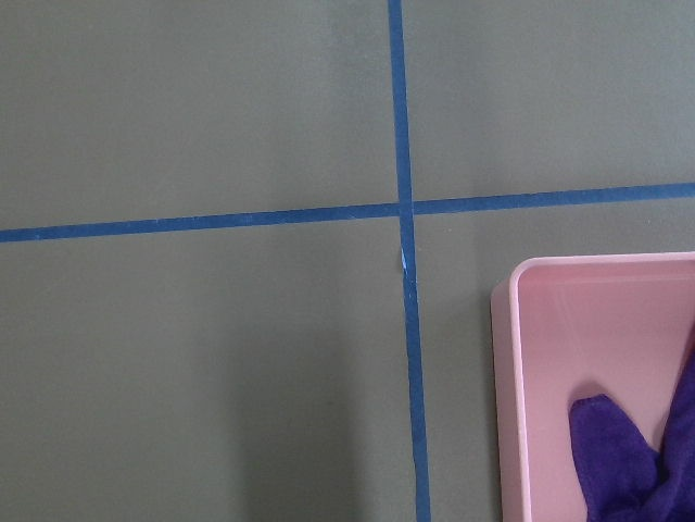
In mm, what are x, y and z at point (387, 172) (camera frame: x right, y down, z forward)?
(29, -65, 375)

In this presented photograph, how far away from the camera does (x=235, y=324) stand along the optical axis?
1.236 feet

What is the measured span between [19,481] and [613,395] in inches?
17.45

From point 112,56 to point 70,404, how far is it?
0.28 meters

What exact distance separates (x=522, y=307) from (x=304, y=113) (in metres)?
0.22

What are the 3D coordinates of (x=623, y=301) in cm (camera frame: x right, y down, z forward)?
(19.2, 3.0, 35.0)

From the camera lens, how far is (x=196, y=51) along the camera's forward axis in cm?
39.6

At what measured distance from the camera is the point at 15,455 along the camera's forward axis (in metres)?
0.38

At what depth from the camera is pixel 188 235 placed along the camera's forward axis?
15.17 inches

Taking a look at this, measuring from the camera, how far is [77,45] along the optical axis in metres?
0.41

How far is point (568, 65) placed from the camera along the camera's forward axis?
369mm

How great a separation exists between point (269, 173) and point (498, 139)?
0.566 feet

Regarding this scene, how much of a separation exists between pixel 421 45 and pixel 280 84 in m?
0.11

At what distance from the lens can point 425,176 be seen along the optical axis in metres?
0.37

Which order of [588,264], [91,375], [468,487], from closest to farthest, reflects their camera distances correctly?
1. [588,264]
2. [468,487]
3. [91,375]

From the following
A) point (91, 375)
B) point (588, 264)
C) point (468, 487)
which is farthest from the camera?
point (91, 375)

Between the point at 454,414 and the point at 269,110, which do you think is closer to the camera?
the point at 454,414

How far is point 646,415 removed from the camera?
0.34 metres

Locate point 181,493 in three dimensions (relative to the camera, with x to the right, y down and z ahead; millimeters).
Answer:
(-123, 173, 371)

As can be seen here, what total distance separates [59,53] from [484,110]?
34.2 cm

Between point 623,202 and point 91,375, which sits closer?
point 623,202

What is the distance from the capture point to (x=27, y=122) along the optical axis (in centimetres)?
40.4

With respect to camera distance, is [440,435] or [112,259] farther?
[112,259]
